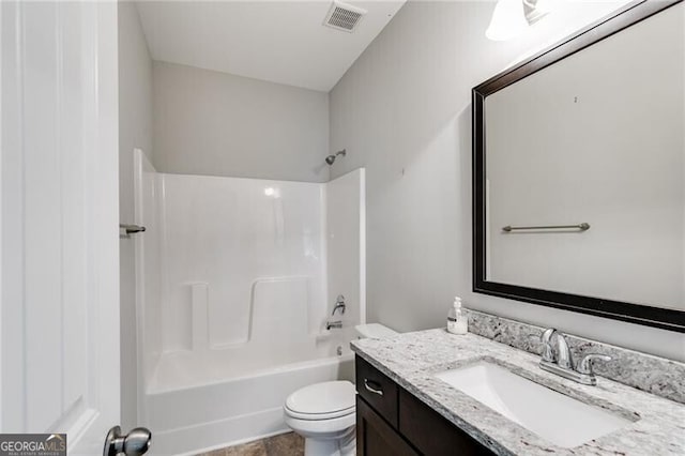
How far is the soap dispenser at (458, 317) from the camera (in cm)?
129.9
